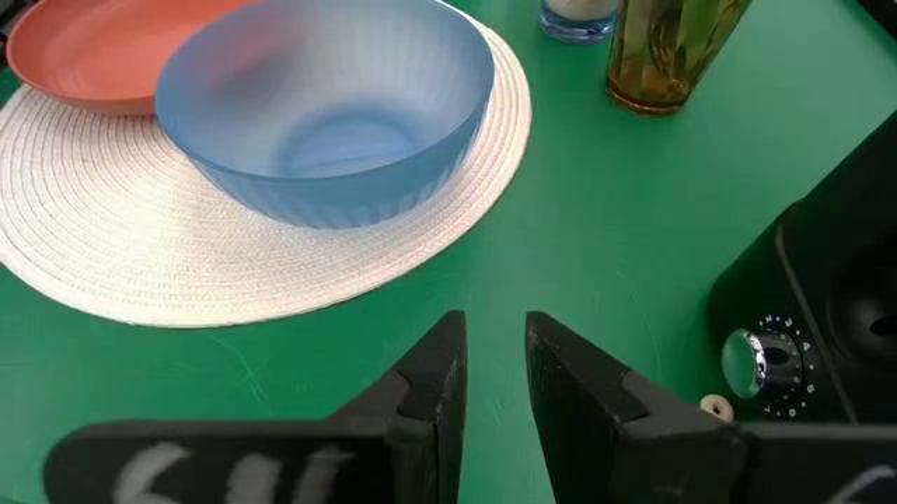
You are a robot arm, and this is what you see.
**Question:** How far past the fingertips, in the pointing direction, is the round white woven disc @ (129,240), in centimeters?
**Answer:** Approximately 14.6 cm

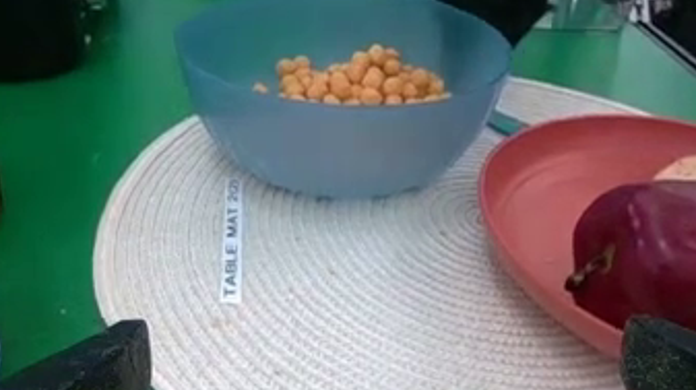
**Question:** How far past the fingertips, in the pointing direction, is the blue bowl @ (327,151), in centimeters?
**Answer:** Approximately 20.1 cm

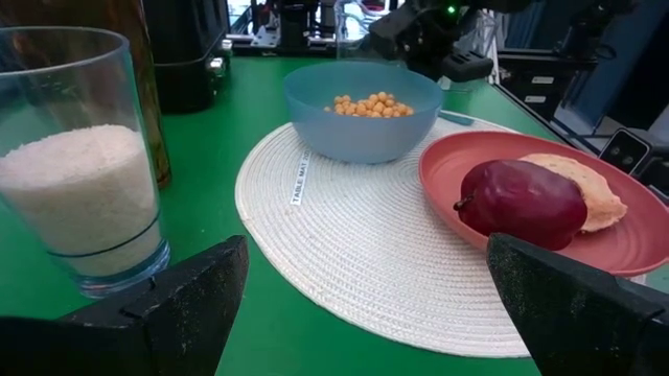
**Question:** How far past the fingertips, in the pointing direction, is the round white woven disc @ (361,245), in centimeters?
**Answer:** Approximately 13.9 cm

